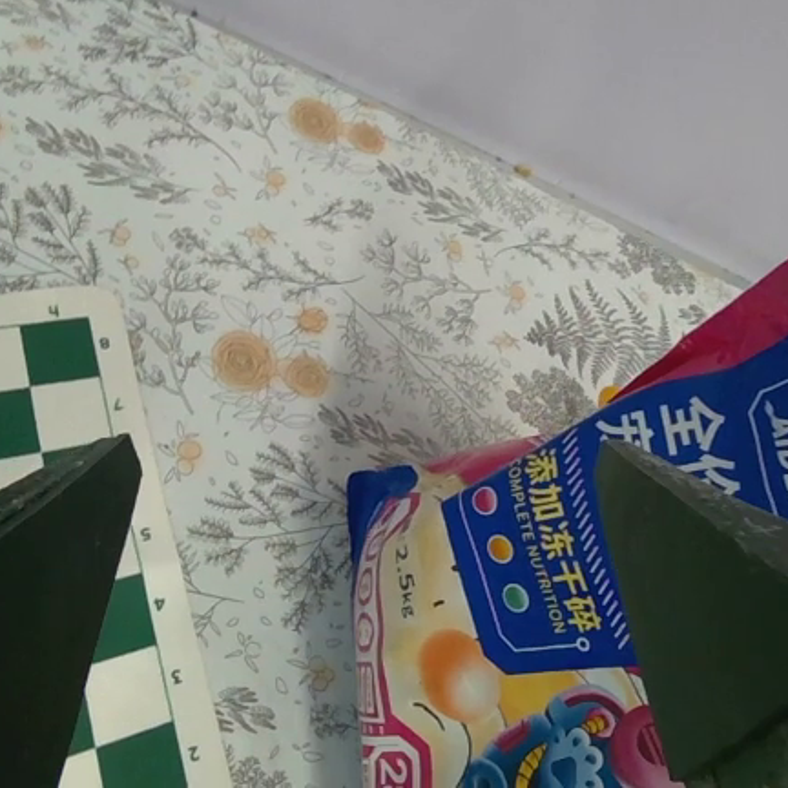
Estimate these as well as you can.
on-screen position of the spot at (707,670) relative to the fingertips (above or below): Below
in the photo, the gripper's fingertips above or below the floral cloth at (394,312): Below
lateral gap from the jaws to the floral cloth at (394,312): Right 0.6 inches
